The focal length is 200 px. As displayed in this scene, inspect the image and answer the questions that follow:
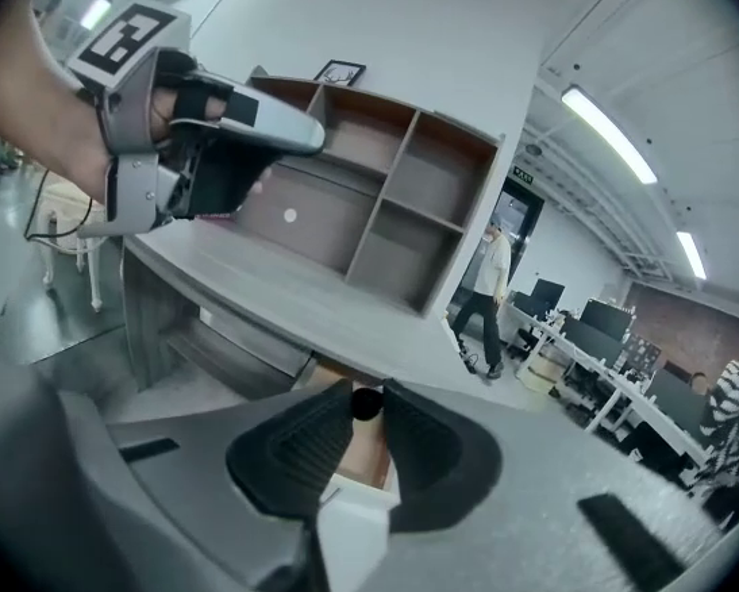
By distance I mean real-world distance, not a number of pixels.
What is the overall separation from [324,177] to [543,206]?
3652mm

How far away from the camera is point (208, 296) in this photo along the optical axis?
296mm

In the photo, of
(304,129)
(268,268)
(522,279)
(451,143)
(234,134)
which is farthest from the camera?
(522,279)

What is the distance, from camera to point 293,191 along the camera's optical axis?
64.8cm

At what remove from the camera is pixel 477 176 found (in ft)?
1.752

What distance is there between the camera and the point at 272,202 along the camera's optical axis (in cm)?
66.9

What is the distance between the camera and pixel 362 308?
474 mm

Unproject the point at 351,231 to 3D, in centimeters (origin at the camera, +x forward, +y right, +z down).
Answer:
(66.5, -5.9, -21.7)

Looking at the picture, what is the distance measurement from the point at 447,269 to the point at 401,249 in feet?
0.583

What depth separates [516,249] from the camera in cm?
293.4

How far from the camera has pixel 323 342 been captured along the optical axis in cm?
28.6

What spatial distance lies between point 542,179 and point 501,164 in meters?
2.946

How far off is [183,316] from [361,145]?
0.924 m

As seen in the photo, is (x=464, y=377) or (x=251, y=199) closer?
(x=464, y=377)

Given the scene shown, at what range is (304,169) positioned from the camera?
616 mm

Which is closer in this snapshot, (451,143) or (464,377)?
(464,377)

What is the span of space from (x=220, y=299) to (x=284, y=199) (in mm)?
526

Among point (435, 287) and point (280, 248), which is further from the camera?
point (280, 248)

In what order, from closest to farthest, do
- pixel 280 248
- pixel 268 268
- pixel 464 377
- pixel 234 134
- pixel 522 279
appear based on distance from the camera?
pixel 234 134 → pixel 464 377 → pixel 268 268 → pixel 280 248 → pixel 522 279

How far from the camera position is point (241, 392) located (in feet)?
2.152

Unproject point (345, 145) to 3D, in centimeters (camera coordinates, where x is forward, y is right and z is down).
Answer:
(58.8, -8.3, -51.2)

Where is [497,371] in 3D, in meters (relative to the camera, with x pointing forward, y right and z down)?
(2.042, 1.450, 0.867)

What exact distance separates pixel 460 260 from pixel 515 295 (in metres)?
3.037
